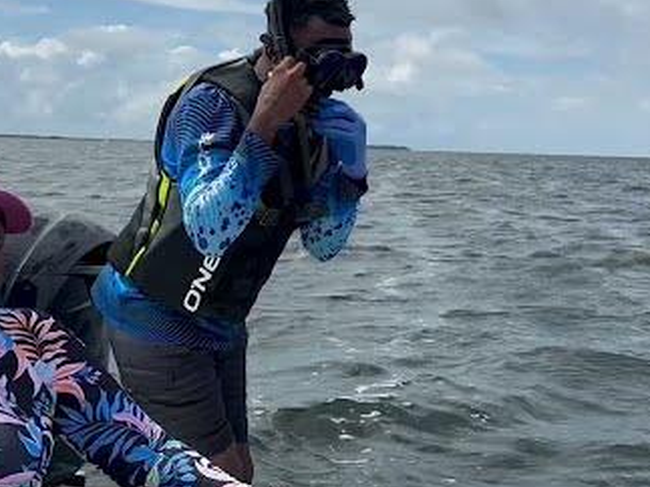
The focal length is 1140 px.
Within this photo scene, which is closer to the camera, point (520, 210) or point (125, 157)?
point (520, 210)

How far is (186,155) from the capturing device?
9.01ft

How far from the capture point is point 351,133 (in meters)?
2.96

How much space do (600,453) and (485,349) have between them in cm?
270

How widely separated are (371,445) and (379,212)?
15842 mm

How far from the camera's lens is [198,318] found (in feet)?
9.47

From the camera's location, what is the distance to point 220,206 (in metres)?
2.58

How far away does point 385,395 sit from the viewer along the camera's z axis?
23.2 feet

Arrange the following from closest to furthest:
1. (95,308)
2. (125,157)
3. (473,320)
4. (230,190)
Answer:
(230,190) < (95,308) < (473,320) < (125,157)

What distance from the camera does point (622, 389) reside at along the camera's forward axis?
7.61 m

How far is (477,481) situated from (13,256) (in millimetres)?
3101

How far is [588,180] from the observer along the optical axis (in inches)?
1841

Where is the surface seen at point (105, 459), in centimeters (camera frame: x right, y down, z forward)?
(-42, 41, 221)

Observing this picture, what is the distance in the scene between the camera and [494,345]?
8946mm

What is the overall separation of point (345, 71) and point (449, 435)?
12.9 ft

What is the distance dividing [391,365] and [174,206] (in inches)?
210

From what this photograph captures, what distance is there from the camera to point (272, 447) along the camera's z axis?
19.4ft

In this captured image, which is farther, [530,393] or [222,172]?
[530,393]

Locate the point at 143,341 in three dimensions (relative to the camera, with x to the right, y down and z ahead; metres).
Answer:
(-0.45, 0.24, 2.88)

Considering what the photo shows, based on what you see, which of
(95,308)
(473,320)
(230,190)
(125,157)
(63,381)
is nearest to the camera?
(63,381)

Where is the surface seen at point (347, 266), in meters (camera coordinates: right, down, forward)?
(0.26, 0.27, 13.59)

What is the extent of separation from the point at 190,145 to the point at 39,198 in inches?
626
